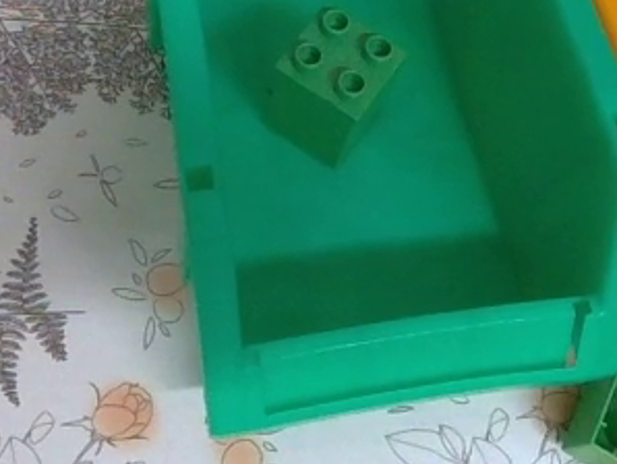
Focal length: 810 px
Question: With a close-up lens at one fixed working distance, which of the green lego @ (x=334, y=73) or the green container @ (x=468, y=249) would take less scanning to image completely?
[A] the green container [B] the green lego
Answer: B

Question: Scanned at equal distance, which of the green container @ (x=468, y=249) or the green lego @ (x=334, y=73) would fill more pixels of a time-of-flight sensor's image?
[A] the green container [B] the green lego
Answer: A

